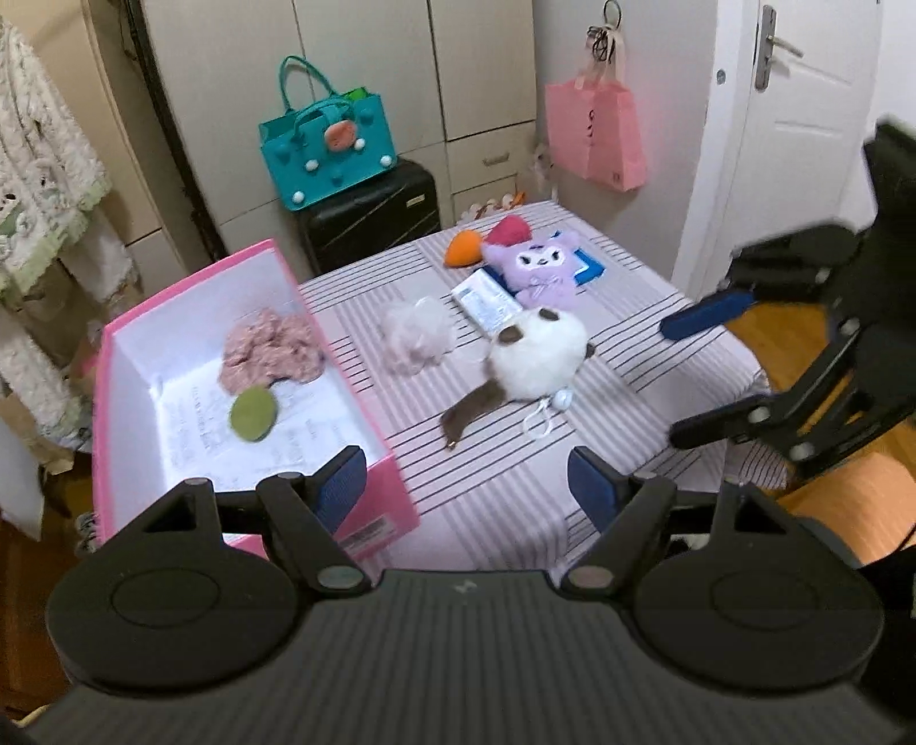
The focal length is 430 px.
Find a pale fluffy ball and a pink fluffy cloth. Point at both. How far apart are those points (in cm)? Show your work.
Pale fluffy ball: at (413, 336), depth ≈ 37.7 cm
Pink fluffy cloth: at (268, 353), depth ≈ 37.4 cm
Offset across the image ≈ 13.9 cm
Depth offset = 37.7 − 37.4 = 0.3 cm
Straight-line distance = √(offset across the image² + depth offset²) = √(13.9² + 0.3²) = 13.9 cm
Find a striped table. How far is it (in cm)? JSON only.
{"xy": [515, 458], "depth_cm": 33.1}
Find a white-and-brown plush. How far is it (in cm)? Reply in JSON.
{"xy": [535, 357], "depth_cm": 33.0}
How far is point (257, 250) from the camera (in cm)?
38.2
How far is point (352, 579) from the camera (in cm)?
6.0
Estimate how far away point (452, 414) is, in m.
0.353
